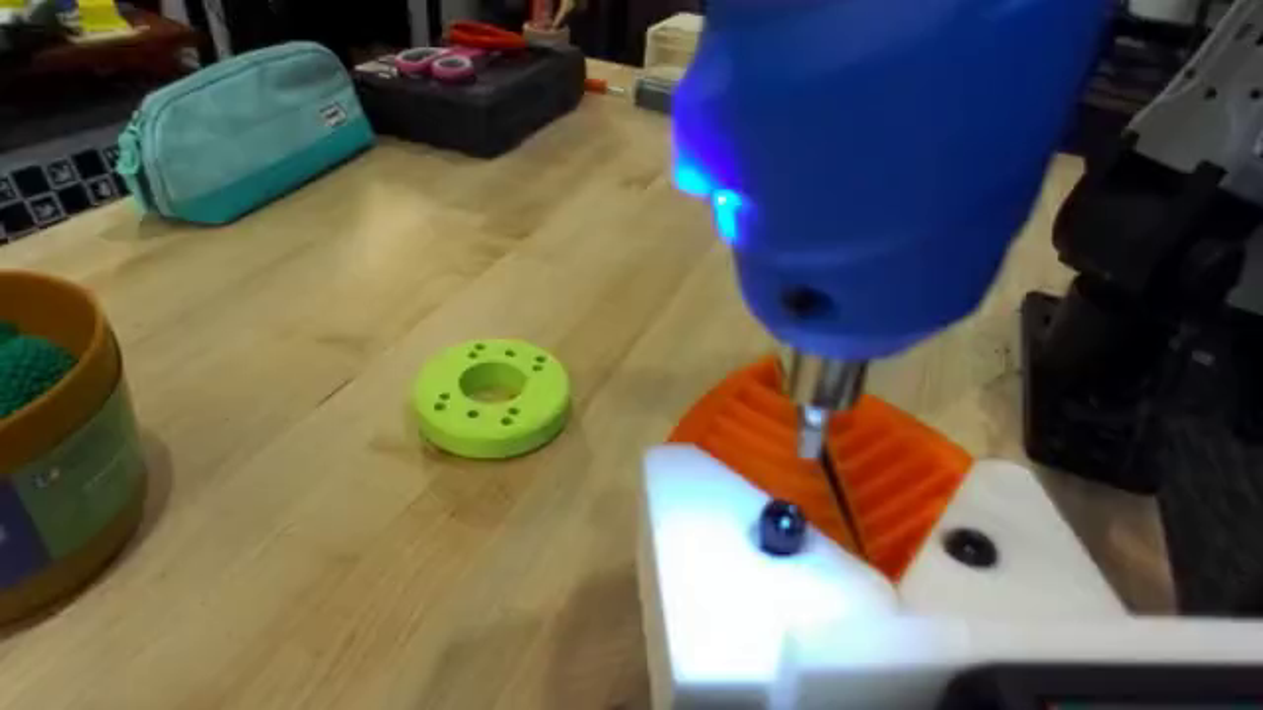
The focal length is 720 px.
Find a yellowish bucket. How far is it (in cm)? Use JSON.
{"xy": [58, 474], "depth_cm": 27.8}
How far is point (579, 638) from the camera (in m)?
0.311
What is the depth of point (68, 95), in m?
1.353
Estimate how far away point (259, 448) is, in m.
0.386
